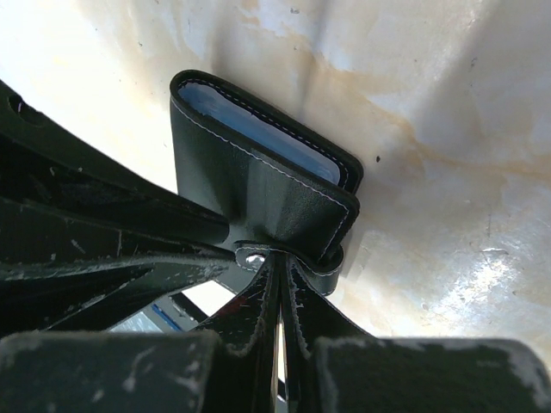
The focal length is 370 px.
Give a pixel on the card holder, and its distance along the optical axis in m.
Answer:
(263,175), 0.127 m

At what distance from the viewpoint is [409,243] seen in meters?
0.122

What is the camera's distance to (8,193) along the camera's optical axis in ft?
0.315

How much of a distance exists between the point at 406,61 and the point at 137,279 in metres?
0.099

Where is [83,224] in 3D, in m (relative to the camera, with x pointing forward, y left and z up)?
(0.096, 0.049, -0.004)

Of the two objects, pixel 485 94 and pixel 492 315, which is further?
pixel 492 315

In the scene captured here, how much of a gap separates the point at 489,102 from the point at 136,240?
0.097 metres

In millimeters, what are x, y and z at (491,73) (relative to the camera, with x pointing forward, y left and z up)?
(78, -47, 29)

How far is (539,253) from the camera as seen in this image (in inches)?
3.68

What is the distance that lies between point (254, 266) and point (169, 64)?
0.090 m

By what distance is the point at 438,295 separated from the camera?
0.415 feet

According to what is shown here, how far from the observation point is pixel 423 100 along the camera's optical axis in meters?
0.091

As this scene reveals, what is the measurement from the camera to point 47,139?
0.323 feet

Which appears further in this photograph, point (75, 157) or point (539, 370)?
point (75, 157)

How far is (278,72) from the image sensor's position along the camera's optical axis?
0.383 ft

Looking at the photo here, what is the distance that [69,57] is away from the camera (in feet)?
0.674

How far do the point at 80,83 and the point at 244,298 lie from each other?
7.29 inches
